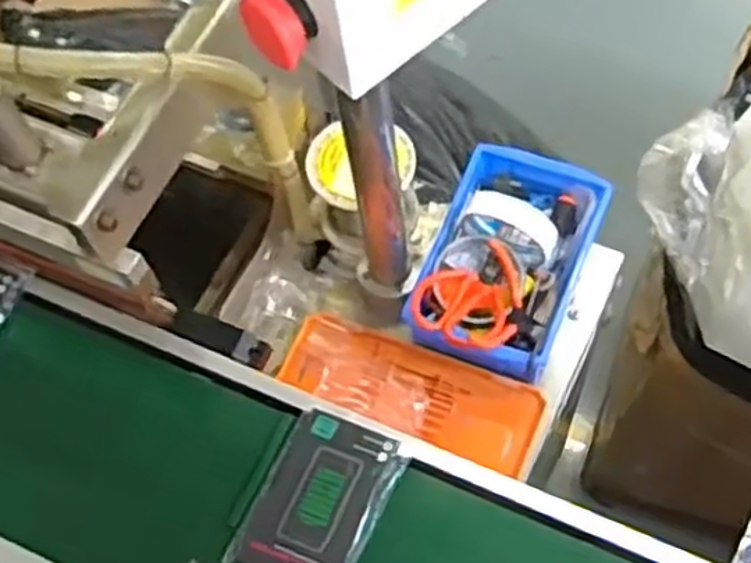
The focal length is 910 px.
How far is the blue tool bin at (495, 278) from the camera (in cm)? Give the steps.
Edge pixels: (547, 157), (463, 362)
True size ≈ 20.6 cm
Apparent size = √((547 − 463)² + (362 − 157)²) = 222 px
Distance = focal length × true size / apparent size = 910 × 20.6 / 222 = 84.4 cm
